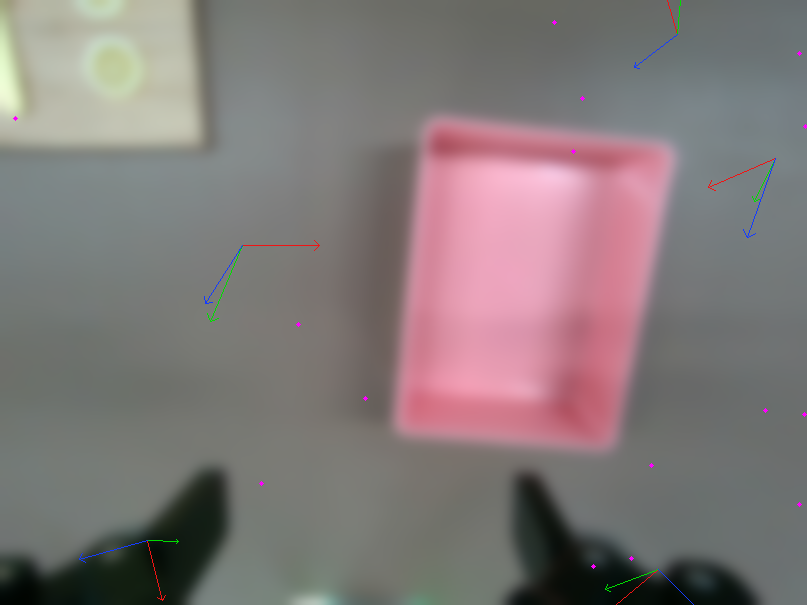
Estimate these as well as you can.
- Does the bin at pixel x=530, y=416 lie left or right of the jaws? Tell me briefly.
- Right, no doubt.
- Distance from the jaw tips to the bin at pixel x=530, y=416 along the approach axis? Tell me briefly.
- Estimated 40.2 cm.
